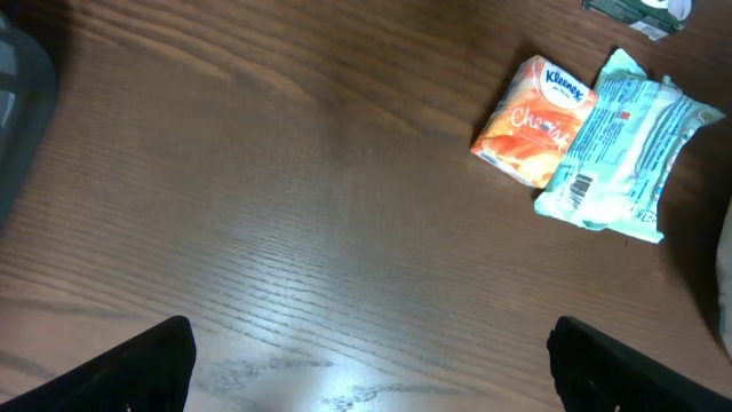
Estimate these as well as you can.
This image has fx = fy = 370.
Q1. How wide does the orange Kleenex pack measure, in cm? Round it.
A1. 5

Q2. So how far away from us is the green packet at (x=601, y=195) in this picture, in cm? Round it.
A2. 25

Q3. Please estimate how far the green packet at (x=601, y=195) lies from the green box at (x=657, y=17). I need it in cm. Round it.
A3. 13

